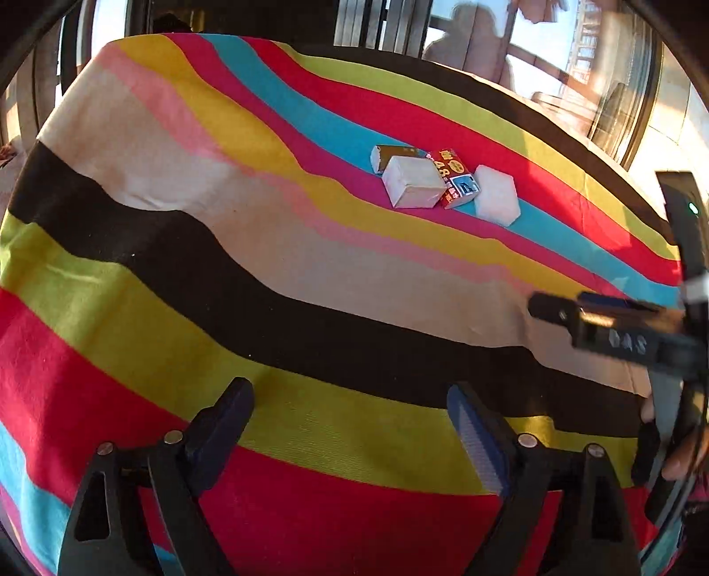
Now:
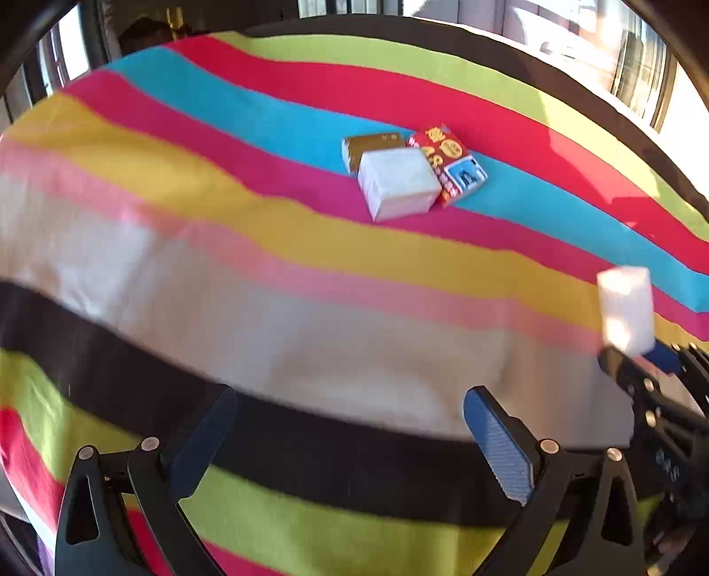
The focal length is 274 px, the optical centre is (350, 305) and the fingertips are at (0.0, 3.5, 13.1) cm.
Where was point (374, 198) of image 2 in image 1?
[398, 187]
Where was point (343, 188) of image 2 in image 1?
[370, 182]
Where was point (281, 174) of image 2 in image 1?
[324, 162]
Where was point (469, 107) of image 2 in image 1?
[467, 138]
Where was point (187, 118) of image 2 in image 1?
[256, 98]
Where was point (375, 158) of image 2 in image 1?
[401, 160]
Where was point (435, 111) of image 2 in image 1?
[442, 138]
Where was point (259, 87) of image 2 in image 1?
[308, 93]
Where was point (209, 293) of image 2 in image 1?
[273, 224]
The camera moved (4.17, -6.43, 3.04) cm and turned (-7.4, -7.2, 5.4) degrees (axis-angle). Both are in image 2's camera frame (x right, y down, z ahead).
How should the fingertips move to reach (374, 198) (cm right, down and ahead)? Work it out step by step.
Same point in image 1: (398, 187)
Lens distortion: too large to triangulate
Depth by eye ≈ 17.0 cm
Right of the camera ≈ 1.6 cm
Down from the camera ≈ -7.1 cm
From the fingertips = (right, down, depth) − fingertips = (1.6, -7.1, 17.0) − (0.0, 3.5, 13.1) = (1.6, -10.6, 3.9) cm
Is that point where the fingertips would close? no
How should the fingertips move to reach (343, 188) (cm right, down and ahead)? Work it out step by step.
Same point in image 1: (370, 182)
Lens distortion: too large to triangulate
Depth by eye ≈ 19.2 cm
Right of the camera ≈ -0.5 cm
Down from the camera ≈ -8.8 cm
From the fingertips = (right, down, depth) − fingertips = (-0.5, -8.8, 19.2) − (0.0, 3.5, 13.1) = (-0.5, -12.3, 6.1) cm
Is that point where the fingertips would close? no
